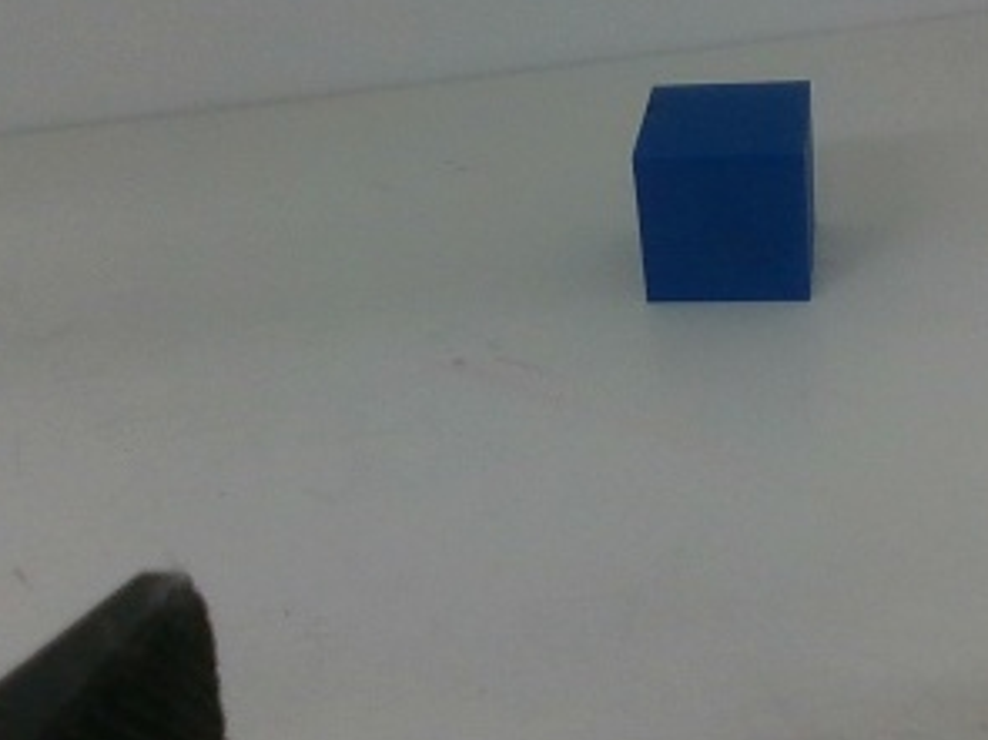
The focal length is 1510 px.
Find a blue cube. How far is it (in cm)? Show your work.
Pixel: (721, 192)
Opposite edges: (721, 86), (726, 300)
Span in pixels = sqrt((726 - 721)^2 + (300 - 86)^2) = 214 px
True span ≈ 6.6 cm
Distance = focal length * true span / span in pixels = 1510 * 6.6 / 214 = 46.6 cm
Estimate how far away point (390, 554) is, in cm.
37.0
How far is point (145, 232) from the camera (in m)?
0.55
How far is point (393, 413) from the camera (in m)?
0.42
